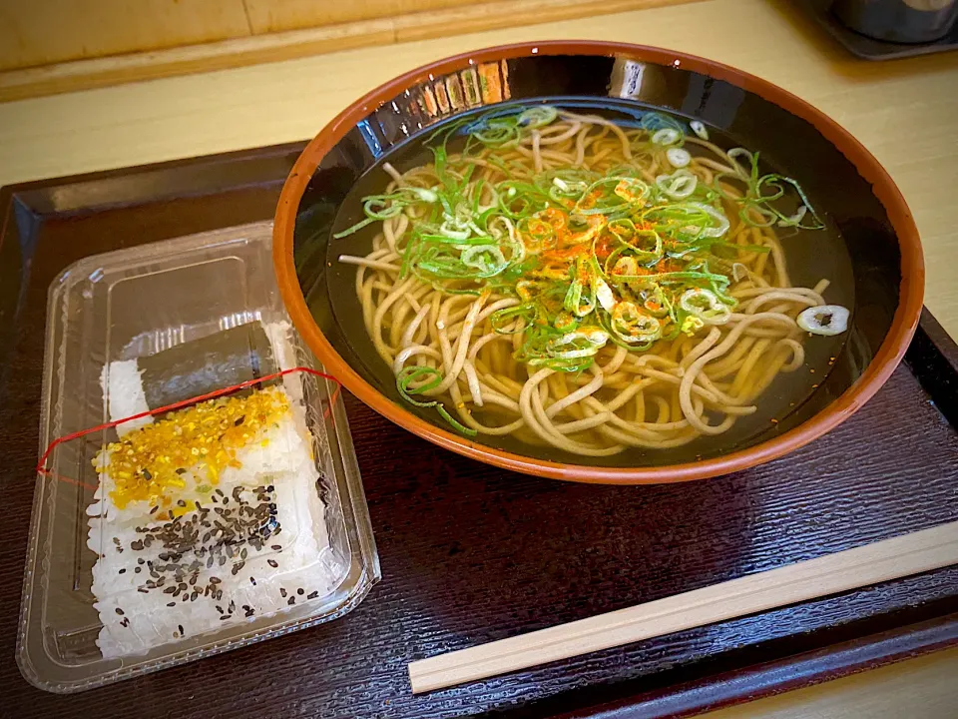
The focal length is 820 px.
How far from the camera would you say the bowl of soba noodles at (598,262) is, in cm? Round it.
29cm

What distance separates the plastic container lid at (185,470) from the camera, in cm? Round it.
27cm

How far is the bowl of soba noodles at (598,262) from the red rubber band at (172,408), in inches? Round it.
6in

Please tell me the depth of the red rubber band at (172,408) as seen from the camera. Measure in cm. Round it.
28cm

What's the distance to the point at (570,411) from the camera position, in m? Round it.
0.27m

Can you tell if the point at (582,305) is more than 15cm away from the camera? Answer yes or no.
Yes

